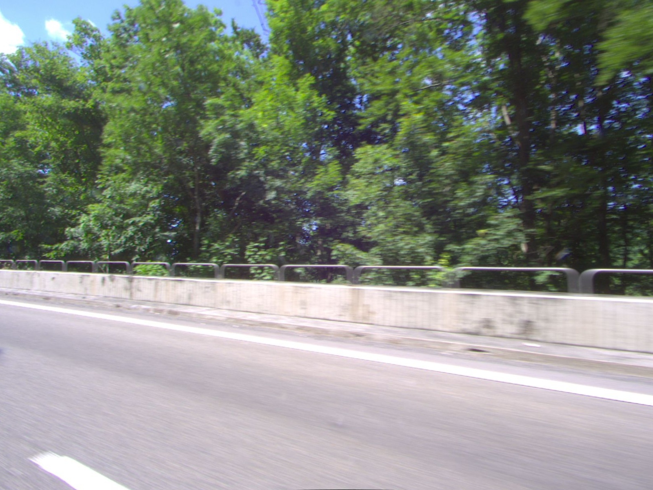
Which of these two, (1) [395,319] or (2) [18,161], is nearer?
(1) [395,319]

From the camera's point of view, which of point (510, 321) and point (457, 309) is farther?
point (457, 309)

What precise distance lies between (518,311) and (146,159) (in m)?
17.9

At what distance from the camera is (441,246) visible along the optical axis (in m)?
12.4

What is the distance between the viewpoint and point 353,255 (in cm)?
1328

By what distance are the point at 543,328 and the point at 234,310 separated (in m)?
6.74

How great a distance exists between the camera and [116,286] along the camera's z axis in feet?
42.2

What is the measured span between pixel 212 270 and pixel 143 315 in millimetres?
6666

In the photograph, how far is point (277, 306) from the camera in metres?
9.06

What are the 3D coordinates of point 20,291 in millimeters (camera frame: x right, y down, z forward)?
(-11081, 1629, 14989)

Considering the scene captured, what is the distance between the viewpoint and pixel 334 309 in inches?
322

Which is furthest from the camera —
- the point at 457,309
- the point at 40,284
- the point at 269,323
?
the point at 40,284

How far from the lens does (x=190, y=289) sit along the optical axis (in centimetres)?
1080

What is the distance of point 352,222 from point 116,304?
9.32 m

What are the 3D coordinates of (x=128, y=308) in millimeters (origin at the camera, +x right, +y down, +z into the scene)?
(-5357, 1664, 11093)

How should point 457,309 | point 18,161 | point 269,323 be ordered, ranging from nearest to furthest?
1. point 457,309
2. point 269,323
3. point 18,161

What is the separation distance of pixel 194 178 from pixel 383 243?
1193 cm

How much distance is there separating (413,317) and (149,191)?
1828 centimetres

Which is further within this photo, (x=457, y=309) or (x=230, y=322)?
(x=230, y=322)

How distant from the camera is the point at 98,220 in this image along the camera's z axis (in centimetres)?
2165

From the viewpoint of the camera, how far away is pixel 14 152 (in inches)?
942

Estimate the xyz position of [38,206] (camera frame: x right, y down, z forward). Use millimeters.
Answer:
(-16594, -2130, 23858)

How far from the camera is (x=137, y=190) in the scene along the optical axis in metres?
21.2
